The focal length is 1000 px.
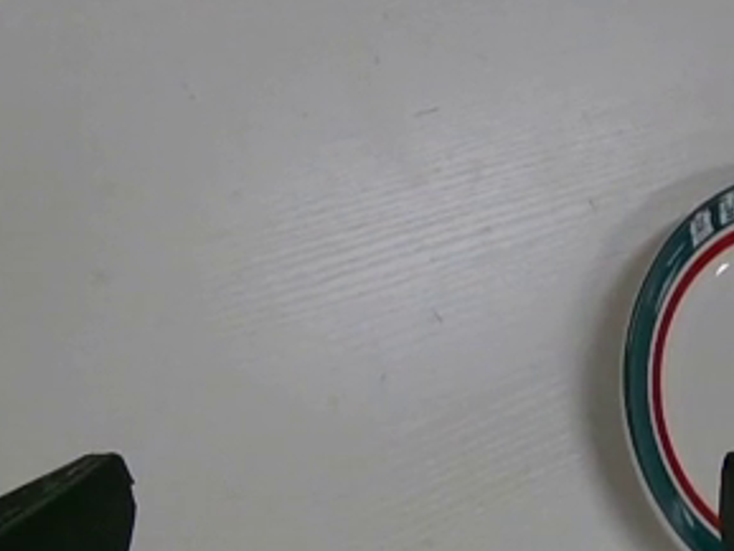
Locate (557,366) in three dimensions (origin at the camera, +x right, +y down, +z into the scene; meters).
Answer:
(0.081, 0.039, 0.414)

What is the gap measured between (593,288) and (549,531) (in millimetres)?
106

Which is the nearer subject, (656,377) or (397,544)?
(397,544)

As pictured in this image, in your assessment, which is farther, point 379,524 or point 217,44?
point 217,44

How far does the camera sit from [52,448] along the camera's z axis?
1.210 feet

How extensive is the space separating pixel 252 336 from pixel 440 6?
6.47 inches

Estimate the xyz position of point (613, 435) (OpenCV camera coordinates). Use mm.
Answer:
(105, 68, 413)

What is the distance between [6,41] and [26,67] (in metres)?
0.012

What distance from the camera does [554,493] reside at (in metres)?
0.403

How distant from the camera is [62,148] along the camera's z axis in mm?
392

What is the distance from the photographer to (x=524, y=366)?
41.1 centimetres

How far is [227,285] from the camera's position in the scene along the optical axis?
1.289ft

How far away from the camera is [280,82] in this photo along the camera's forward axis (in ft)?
1.360

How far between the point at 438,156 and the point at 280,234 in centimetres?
7.5

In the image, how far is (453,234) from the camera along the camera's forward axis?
0.416 m

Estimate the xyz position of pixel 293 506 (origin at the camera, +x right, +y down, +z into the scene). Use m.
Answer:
(-0.028, 0.089, 0.380)

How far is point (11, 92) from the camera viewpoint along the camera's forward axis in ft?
1.288

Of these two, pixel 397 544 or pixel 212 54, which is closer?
pixel 397 544

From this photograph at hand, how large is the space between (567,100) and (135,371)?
216 millimetres

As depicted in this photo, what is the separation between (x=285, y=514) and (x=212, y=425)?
0.044m

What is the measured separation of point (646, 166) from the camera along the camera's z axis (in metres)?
0.441
